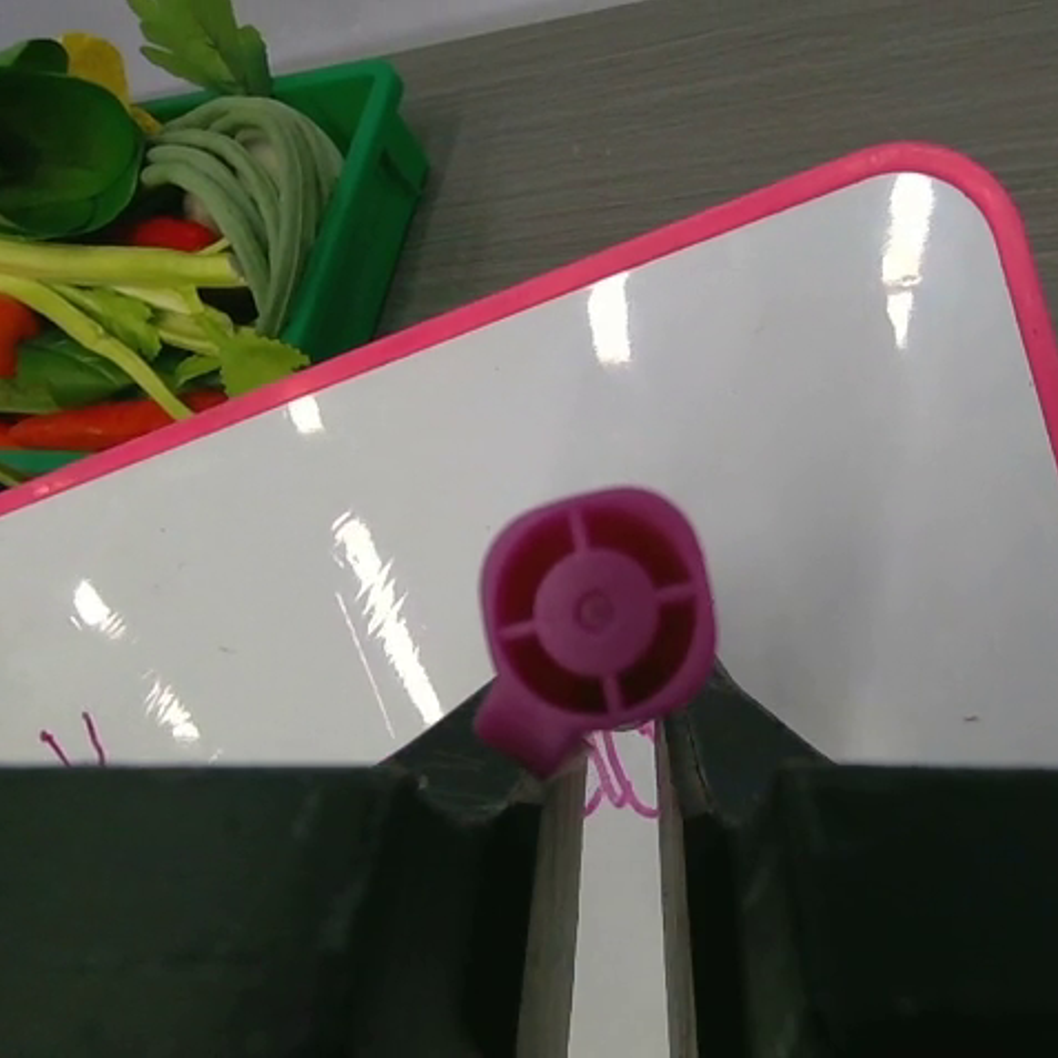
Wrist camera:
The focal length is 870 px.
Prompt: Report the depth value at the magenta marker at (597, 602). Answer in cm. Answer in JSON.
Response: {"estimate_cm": 7.0}

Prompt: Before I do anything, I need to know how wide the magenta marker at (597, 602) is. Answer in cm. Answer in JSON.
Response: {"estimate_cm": 1.9}

